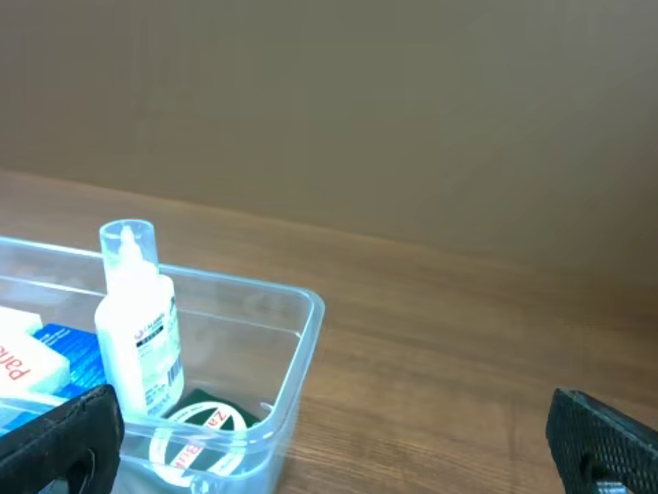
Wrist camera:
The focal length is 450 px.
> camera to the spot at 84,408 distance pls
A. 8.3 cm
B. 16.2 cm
A
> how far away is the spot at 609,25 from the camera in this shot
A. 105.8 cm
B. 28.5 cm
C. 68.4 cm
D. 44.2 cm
D
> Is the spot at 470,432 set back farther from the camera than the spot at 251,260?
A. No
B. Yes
A
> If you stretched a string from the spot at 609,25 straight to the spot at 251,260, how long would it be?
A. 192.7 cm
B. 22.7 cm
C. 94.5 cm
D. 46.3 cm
D
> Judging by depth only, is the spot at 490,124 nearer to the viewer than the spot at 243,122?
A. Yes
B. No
A
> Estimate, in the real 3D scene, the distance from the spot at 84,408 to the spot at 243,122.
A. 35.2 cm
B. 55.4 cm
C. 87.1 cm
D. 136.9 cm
B
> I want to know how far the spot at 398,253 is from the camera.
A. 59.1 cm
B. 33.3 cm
A
